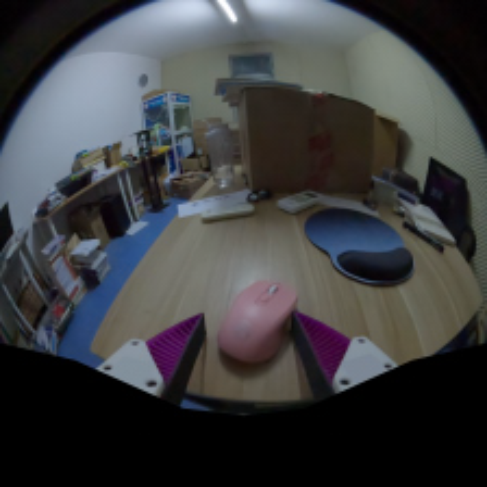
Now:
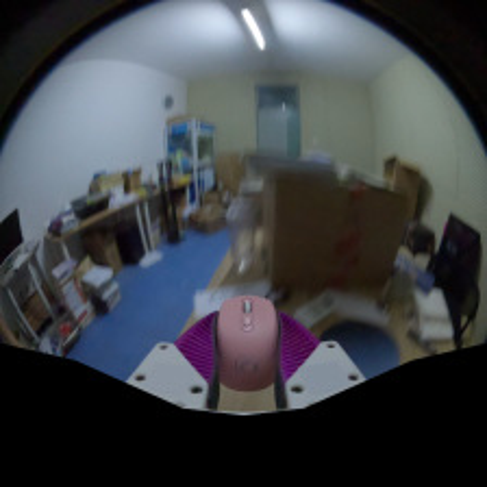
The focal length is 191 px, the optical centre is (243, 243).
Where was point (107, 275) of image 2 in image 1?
[94, 244]
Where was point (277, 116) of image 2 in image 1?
hidden
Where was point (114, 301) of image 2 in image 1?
[103, 270]
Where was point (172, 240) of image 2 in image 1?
[156, 208]
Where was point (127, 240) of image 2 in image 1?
[111, 211]
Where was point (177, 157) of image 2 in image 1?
[154, 129]
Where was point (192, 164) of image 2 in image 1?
[170, 134]
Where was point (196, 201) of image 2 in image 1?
[177, 169]
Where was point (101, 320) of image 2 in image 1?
[92, 293]
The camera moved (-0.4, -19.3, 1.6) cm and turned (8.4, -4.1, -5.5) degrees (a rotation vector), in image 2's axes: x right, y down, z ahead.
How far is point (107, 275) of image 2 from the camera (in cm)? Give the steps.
In image 1: (94, 244)
Lens distortion: too large to triangulate
Depth ≈ 127.2 cm
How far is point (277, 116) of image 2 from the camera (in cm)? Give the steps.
In image 1: hidden, so can't triangulate
Depth ≈ 301.7 cm
